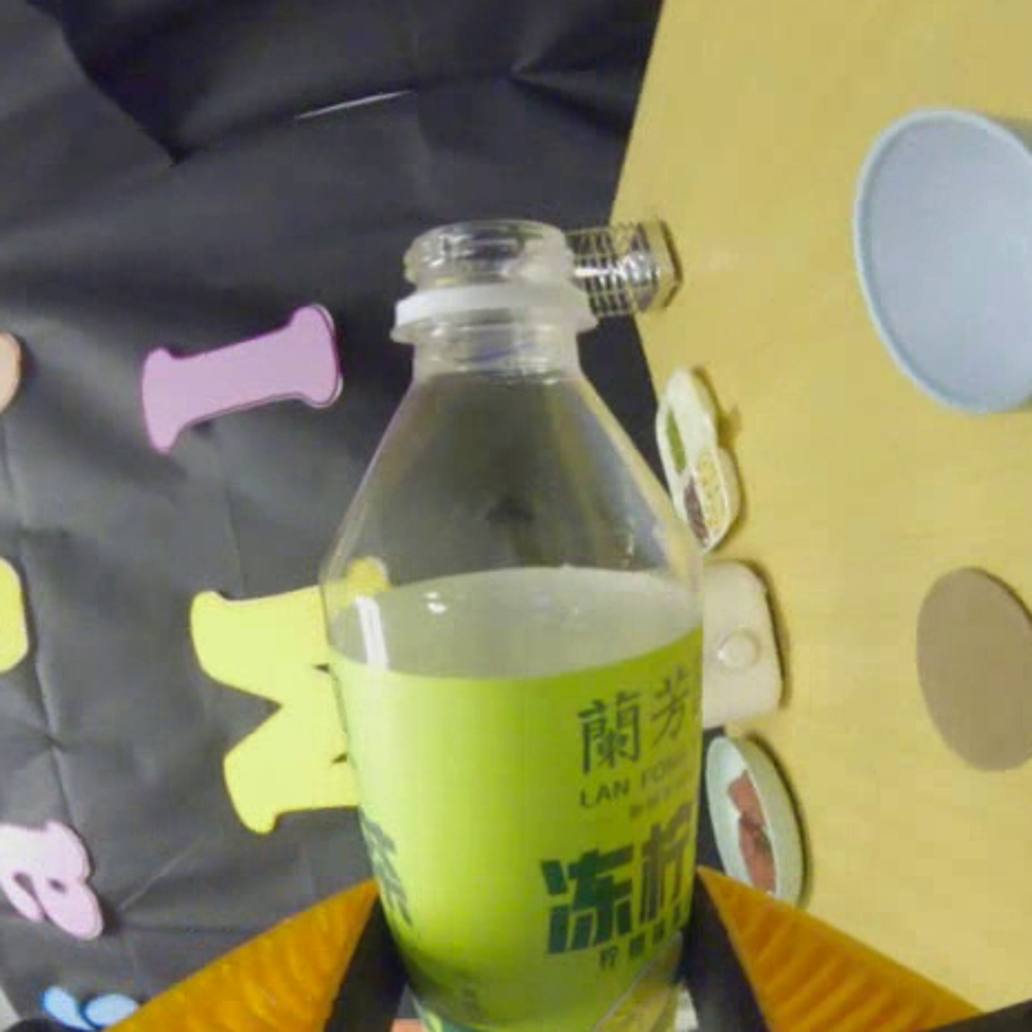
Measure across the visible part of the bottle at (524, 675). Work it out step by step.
Actual size ~ 5.5 cm
Edge pixels: (332, 675), (699, 675)
Apparent size = 699 - 332 = 367 px
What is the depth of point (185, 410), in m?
0.813
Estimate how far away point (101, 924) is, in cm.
82.9
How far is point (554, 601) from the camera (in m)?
0.095
